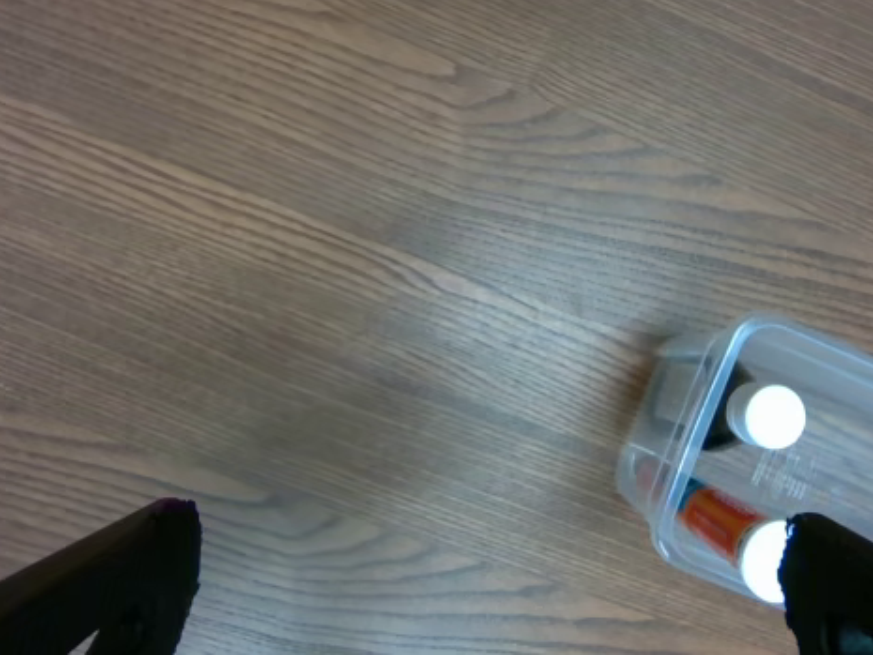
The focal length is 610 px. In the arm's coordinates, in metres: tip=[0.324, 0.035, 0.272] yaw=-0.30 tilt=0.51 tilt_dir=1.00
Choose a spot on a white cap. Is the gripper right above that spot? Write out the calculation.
White cap: pixel (768, 413)
Spot straight below the gripper: (418, 388)
Error right in the picture ≈ 0.157 m
Error up in the picture ≈ -0.003 m
Picture right, in the arm's axes = (cos(yaw), sin(yaw)) = (cos(-0.30), sin(-0.30)) = (0.955, -0.296)
Picture up, in the arm's axes = (-sin(yaw), cos(yaw)) = (0.296, 0.955)
Move = error right * picture right + error up * picture up = 0.157 * (0.955, -0.296) + (-0.003) * (0.296, 0.955) = (0.149, -0.049) m
Target = tip + move = (0.324, 0.035) + (0.149, -0.049) = (0.473, -0.014) m
Distance to move = sqrt(0.149^2 + (-0.049)^2) = 0.157 m
Lined up (within 0.02 m)? 0.157 >= 0.02, so no
